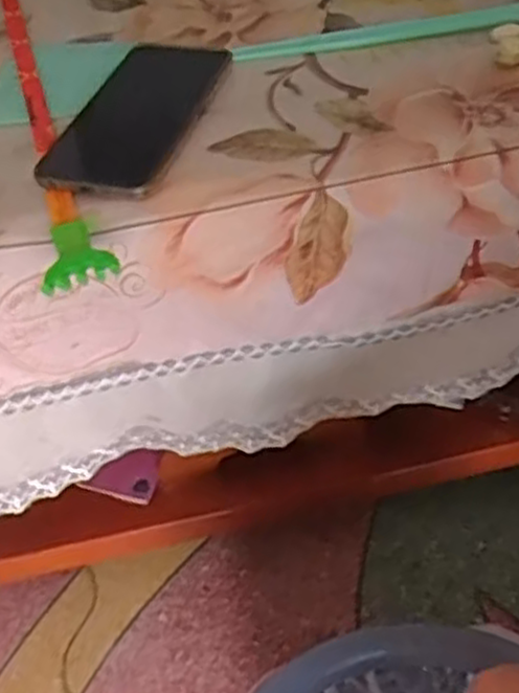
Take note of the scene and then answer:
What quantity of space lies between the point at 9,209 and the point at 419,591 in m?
0.534

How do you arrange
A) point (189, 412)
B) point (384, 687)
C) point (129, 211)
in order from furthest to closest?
point (189, 412) > point (384, 687) > point (129, 211)

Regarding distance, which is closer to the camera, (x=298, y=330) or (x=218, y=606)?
(x=298, y=330)

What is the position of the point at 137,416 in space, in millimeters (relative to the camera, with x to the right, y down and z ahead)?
(-86, 48, 562)

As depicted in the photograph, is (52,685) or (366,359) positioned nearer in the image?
(366,359)

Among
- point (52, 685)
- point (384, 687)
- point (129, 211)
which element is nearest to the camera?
point (129, 211)

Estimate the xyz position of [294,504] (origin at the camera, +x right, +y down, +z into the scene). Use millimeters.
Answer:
(32, 140, 715)

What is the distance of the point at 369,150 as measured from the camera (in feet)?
1.472

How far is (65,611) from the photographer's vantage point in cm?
79.9

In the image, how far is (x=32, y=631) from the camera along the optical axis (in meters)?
0.789

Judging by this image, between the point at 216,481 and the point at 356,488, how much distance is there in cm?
12.6

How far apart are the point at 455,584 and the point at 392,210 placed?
453 millimetres

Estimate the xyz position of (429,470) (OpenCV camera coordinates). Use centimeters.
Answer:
(15.3, 11.0, 70.6)

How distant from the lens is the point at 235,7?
1.973 feet

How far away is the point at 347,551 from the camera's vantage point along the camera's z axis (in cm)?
80.3

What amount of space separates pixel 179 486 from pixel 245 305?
0.920 ft

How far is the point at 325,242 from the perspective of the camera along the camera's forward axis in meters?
0.463

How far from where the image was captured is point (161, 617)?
30.96 inches

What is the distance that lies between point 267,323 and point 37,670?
1.517ft

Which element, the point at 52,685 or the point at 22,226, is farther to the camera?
the point at 52,685

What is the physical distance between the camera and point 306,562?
0.798 m

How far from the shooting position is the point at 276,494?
710mm

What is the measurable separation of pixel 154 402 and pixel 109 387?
0.040m
